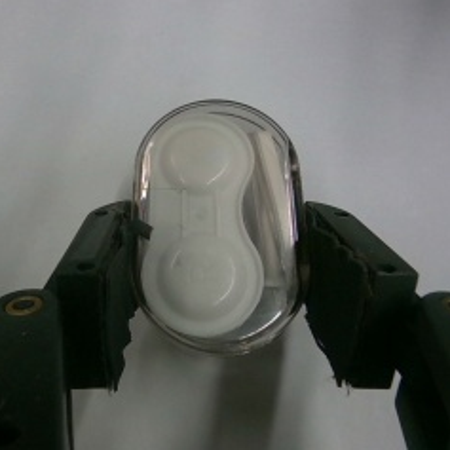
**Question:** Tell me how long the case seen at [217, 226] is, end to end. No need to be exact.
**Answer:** 0.05 m

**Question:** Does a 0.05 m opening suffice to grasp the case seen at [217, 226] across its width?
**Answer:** yes

